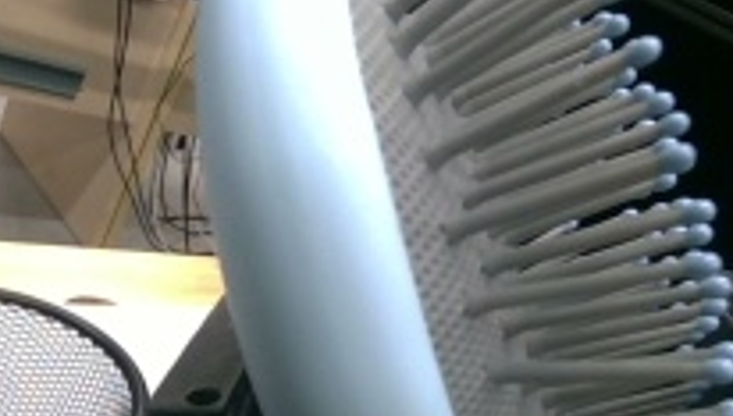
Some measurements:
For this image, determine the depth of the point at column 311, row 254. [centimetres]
6.9 centimetres from the camera.

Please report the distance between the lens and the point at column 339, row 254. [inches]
Maybe 2.7 inches.

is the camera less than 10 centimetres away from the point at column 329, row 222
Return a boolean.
true

